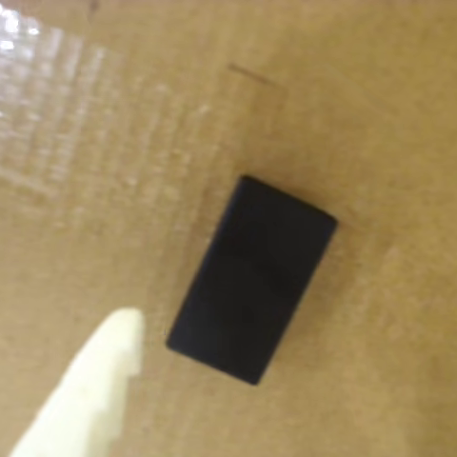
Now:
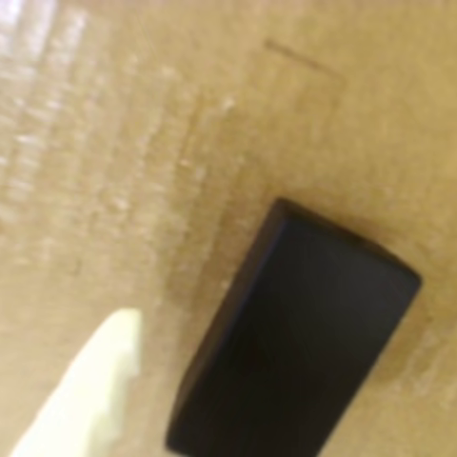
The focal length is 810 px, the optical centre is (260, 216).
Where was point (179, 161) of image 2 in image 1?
[172, 150]
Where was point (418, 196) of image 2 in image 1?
[344, 172]
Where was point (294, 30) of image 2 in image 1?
[249, 56]
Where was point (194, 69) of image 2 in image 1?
[180, 84]
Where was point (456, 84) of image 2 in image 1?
[366, 90]
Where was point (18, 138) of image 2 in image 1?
[57, 135]
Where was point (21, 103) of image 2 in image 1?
[60, 111]
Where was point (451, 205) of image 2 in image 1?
[369, 178]
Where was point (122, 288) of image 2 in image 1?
[132, 244]
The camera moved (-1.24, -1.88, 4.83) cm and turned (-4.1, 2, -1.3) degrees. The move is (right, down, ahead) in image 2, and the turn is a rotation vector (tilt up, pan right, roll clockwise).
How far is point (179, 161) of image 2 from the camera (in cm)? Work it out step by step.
Same point in image 1: (172, 150)
Lens distortion: small
Without the rotation = (172, 150) rotated by (4.1, -2, 1.3) degrees = (145, 88)
Disparity in y = 88 - 161 = -73 px
Pixels from centre = 88 - 216 = -128 px
Depth = (focal length * move down - pixels from centre * move ahead) / disparity = (810 * (-1.88) - (-128) * 4.83) / (-73) = (-1522.8 - (-618.24)) / (-73) = -904.56 / (-73) = 12.4 cm
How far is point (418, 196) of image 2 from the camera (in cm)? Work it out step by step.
Same point in image 1: (344, 172)
Lens distortion: small
Without the rotation = (344, 172) rotated by (4.1, -2, 1.3) degrees = (318, 115)
Disparity in x = 318 - 418 = -100 px
Pixels from centre = 318 - 260 = 58 px
Depth = (focal length * move right - pixels from centre * move ahead) / disparity = (810 * (-1.24) - 58 * 4.83) / (-100) = (-1004.4 - 280.14) / (-100) = -1284.54 / (-100) = 12.8 cm
